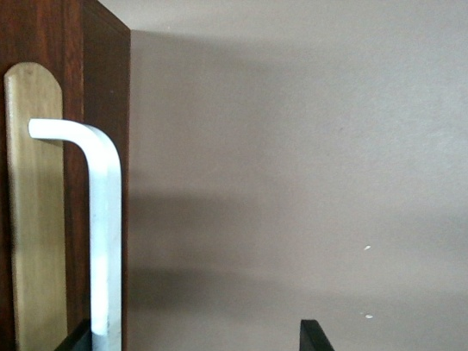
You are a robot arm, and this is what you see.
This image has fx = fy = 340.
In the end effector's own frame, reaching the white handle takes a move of 39 millimeters left, 90 millimeters up and 26 millimeters back.
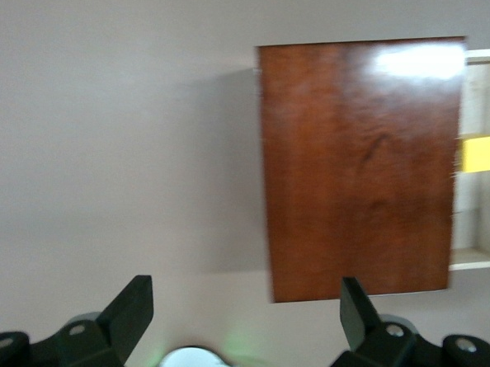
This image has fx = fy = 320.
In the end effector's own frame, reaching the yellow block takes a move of 312 millimeters right, 71 millimeters up and 293 millimeters forward.
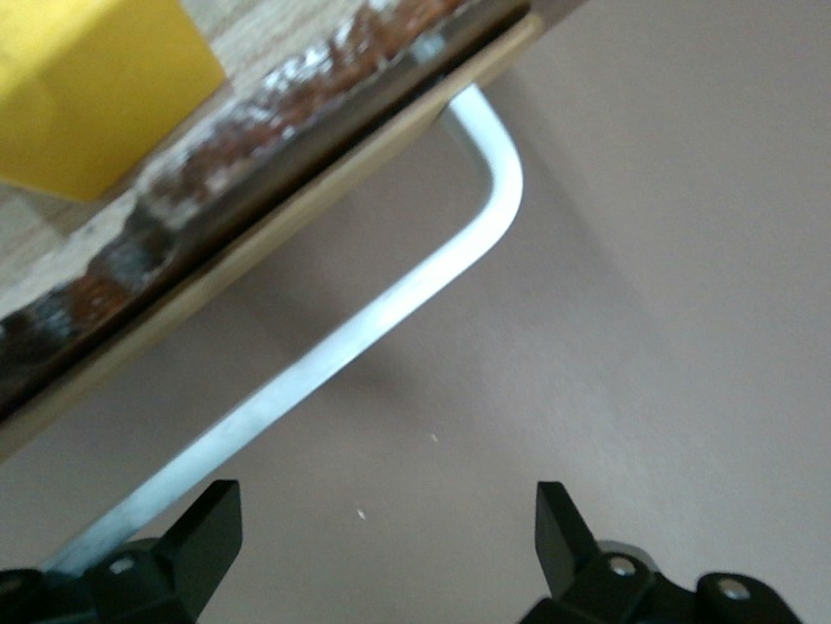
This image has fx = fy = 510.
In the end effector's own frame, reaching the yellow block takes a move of 93 millimeters left, 140 millimeters up and 10 millimeters forward.
